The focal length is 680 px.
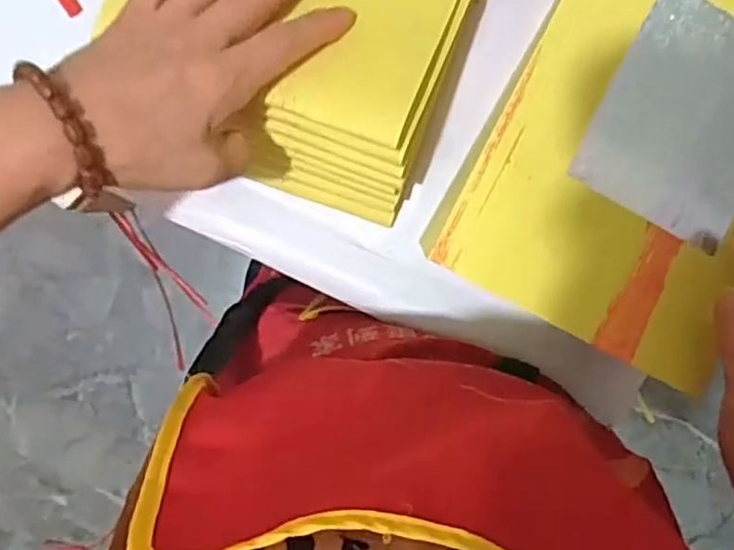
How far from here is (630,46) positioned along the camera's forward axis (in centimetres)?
32.1

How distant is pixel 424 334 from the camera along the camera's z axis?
1.387 ft

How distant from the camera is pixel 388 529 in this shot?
0.598 feet

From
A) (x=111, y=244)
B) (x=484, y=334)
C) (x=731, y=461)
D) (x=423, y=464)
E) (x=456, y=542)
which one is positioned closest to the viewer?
(x=456, y=542)

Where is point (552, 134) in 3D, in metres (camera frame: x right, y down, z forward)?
(0.092, -0.069, 0.328)

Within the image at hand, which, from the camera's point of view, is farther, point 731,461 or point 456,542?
point 731,461

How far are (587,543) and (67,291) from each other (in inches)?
51.06

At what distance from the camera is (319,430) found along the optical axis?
0.256 m

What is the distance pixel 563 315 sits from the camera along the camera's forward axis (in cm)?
32.2

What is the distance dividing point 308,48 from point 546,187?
132 mm

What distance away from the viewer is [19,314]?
1.370m

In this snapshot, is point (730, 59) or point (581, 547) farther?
point (730, 59)

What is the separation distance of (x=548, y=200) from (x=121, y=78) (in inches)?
7.80

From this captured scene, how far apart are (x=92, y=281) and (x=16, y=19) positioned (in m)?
0.868

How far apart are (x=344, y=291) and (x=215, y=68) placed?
169 mm

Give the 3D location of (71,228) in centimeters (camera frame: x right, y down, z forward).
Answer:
(-51.4, -8.2, 133.0)

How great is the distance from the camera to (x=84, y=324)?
1.352 meters

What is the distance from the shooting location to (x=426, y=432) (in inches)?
10.02

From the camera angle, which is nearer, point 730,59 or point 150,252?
point 730,59

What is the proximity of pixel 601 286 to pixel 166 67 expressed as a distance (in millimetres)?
220

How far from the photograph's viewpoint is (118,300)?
1.350 m

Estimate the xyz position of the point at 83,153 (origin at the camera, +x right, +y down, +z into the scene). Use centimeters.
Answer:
(-10.9, -4.8, 29.4)

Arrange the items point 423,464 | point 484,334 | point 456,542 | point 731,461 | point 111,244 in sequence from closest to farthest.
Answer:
point 456,542, point 423,464, point 731,461, point 484,334, point 111,244
